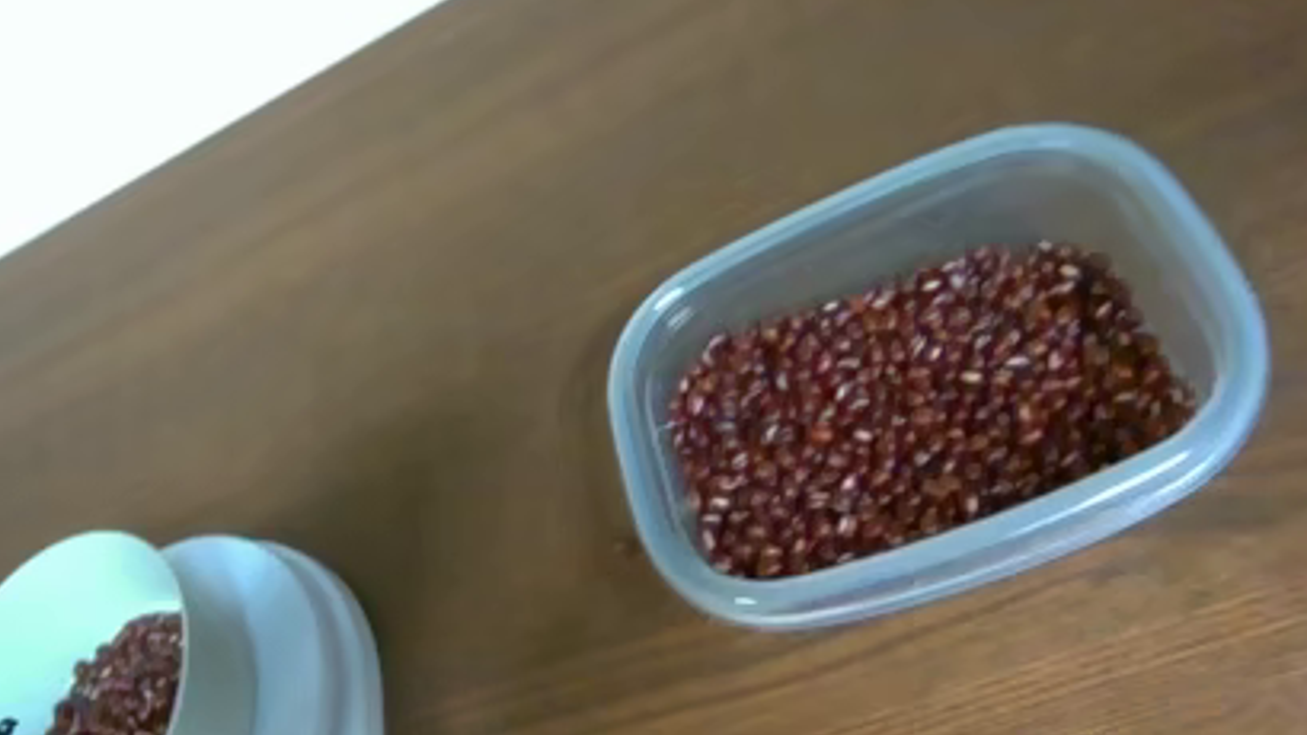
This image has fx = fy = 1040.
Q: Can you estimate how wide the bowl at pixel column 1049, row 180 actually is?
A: Approx. 16.0cm
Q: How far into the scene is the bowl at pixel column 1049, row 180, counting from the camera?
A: Approx. 28.9cm
